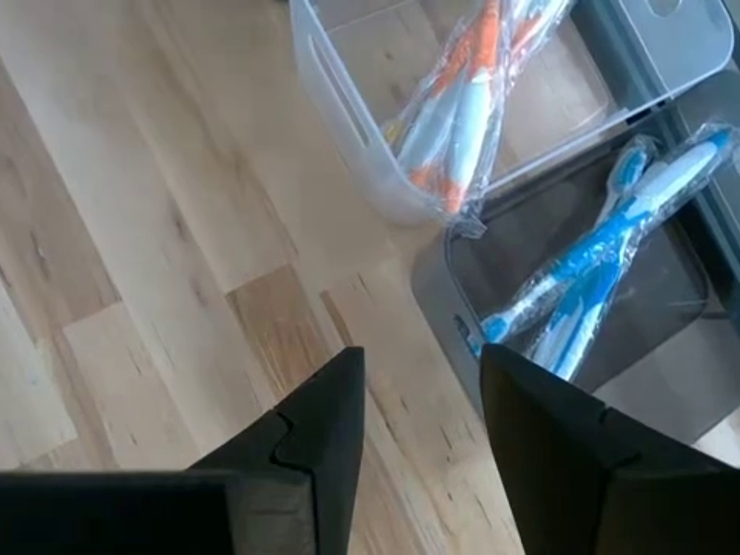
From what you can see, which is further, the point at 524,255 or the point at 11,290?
the point at 524,255

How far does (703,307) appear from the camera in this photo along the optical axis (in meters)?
0.309

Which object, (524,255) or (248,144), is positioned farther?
(524,255)

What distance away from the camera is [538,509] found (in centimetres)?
7.6

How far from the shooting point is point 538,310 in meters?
0.277

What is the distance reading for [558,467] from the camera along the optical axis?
69mm

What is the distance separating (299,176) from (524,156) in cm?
13.5

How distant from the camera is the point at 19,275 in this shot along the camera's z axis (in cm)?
23.9

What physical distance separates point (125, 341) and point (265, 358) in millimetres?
68

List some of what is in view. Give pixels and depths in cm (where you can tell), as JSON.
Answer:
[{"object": "clear bin", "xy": [359, 139]}, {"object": "grey bin", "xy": [682, 264], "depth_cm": 30.9}]

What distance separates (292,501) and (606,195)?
0.308 metres

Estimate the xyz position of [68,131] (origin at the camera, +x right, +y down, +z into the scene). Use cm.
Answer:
(-15.1, -7.3, 25.2)

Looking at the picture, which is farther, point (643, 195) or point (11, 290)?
point (643, 195)

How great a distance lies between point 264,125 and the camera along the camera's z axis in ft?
0.893

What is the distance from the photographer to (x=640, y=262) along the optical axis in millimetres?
304

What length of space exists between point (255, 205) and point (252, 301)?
51 mm

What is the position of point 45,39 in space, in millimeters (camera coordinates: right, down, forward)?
(-165, -121, 255)

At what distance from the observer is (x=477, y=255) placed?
28.7 cm
